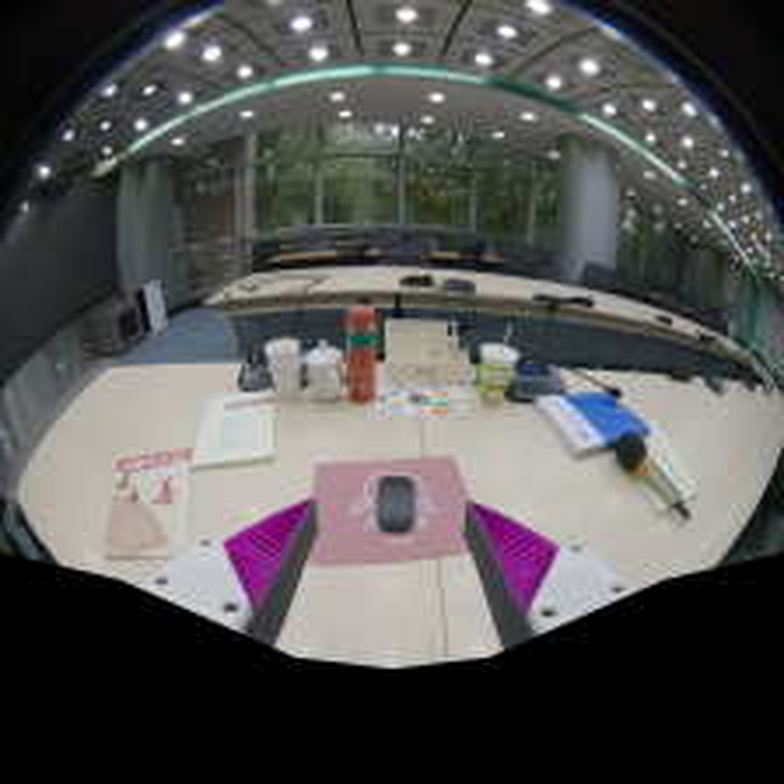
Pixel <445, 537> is 0 centimeters above the tabletop.
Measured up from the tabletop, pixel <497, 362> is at 12 centimeters.
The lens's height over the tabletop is 41 centimeters.
